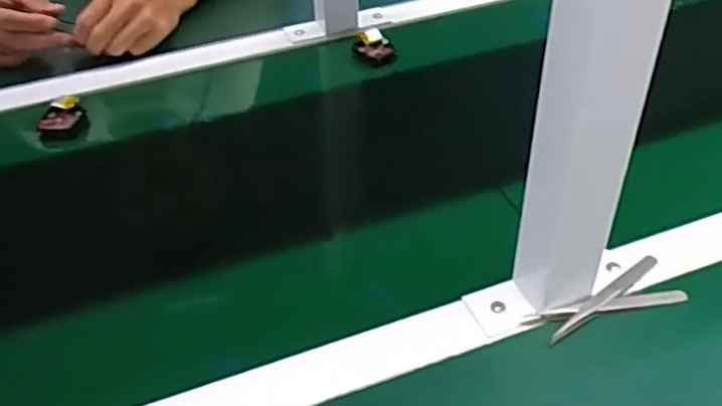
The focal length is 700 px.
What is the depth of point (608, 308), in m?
0.463
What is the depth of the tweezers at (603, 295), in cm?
47.4
